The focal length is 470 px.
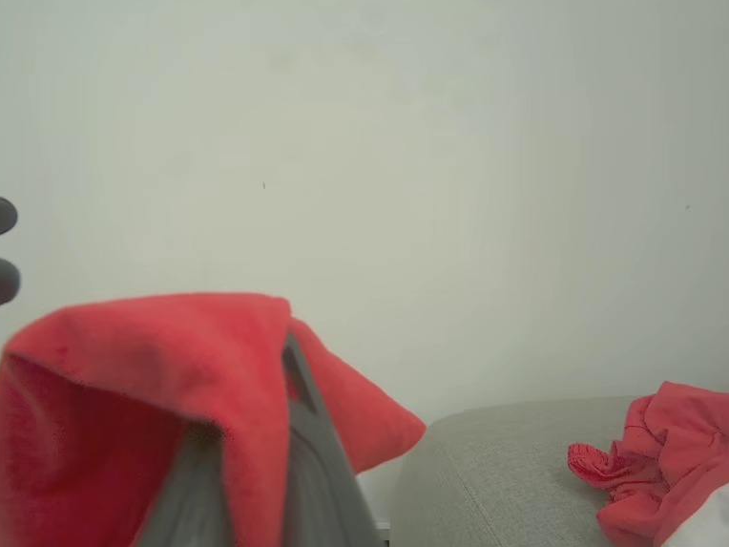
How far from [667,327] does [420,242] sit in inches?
13.97

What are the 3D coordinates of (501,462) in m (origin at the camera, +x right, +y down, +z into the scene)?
(0.124, 0.172, 0.437)

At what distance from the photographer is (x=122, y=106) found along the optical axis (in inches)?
20.38

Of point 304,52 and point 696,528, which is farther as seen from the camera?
point 304,52

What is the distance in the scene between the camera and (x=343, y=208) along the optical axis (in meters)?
0.587

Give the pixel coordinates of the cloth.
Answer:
(127, 410)

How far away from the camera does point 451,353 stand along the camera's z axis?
0.646m

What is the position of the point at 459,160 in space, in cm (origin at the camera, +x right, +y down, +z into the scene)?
(10.8, -13.1, 60.4)

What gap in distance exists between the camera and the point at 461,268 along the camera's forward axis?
62.7cm

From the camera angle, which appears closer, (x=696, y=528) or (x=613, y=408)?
(x=696, y=528)

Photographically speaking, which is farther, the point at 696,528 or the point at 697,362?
the point at 697,362

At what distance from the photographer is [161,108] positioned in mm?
527

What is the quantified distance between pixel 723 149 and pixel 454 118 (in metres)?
0.332

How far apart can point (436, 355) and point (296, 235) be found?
0.804 ft

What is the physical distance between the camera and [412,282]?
0.618 metres

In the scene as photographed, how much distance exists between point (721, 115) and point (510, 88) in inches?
10.17

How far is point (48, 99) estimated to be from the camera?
49.9 cm

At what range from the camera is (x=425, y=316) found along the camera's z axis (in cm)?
63.0
